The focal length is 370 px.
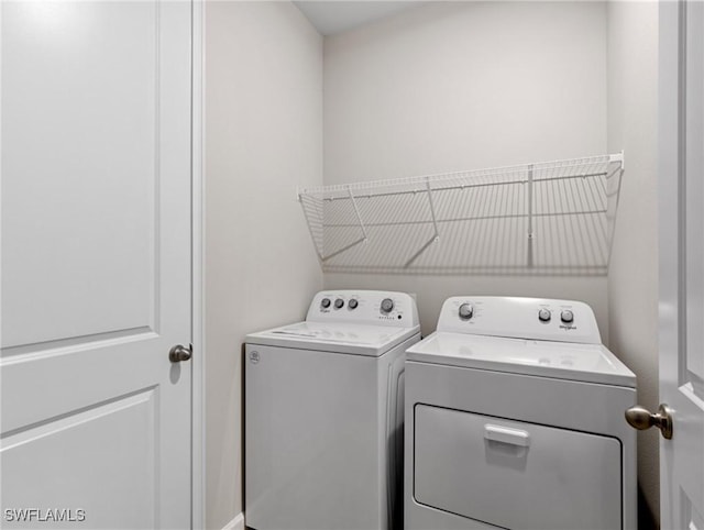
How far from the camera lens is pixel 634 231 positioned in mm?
1319

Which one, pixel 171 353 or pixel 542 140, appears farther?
pixel 542 140

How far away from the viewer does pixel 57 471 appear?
101 centimetres

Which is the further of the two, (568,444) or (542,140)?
(542,140)

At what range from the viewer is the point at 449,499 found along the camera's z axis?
129cm

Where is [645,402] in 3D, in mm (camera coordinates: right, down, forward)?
(972, 458, 1233)

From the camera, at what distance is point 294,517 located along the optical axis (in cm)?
157

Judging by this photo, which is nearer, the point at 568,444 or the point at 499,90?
the point at 568,444

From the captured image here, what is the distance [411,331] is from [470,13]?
173 cm

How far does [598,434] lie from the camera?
1106 mm

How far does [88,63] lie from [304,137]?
125cm

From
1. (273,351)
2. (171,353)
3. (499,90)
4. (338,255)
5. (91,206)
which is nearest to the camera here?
(91,206)

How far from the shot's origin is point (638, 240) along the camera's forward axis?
1.27 metres

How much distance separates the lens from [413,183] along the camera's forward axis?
211 centimetres

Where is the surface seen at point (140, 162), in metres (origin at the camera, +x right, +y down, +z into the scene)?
(-0.69, -0.34, 1.22)

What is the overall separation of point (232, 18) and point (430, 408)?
1817 mm

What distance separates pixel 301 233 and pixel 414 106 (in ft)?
3.22

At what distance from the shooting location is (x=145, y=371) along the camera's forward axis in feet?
4.08

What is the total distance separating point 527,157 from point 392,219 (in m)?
0.78

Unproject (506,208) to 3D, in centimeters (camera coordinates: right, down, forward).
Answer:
(80, -29, 193)

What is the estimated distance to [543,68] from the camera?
1.85m

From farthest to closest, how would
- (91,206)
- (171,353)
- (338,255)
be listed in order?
(338,255) > (171,353) > (91,206)

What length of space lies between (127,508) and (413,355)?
1064 mm
